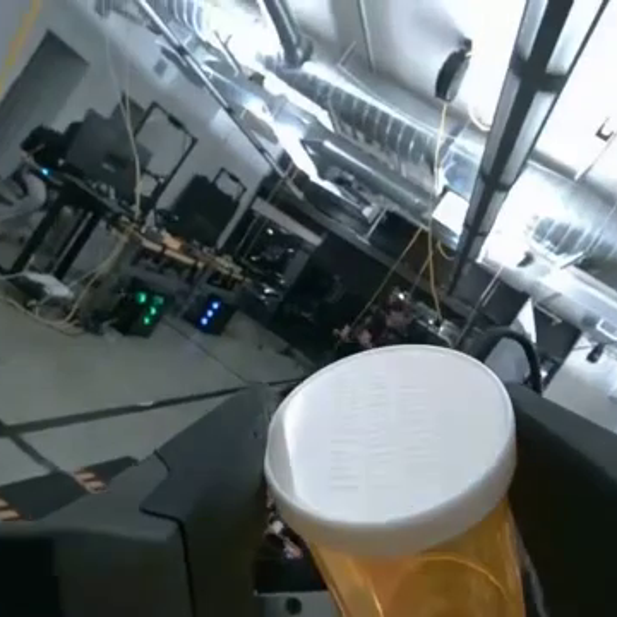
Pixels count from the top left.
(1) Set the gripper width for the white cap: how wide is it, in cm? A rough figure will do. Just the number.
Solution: 4
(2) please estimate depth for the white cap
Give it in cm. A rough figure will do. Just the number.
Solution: 9
